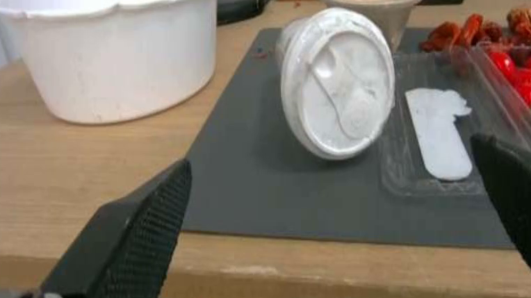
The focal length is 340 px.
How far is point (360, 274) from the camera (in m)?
0.190
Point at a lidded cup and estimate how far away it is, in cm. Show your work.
Pixel: (335, 83)
Edges: (280, 90), (394, 77)
Span in pixels = sqrt((394 - 280)^2 + (90 - 77)^2) = 115 px
Actual span: about 8.5 cm
Distance = focal length * actual span / span in pixels = 340 * 8.5 / 115 = 25.1 cm
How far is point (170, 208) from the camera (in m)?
0.100
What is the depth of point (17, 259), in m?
0.217
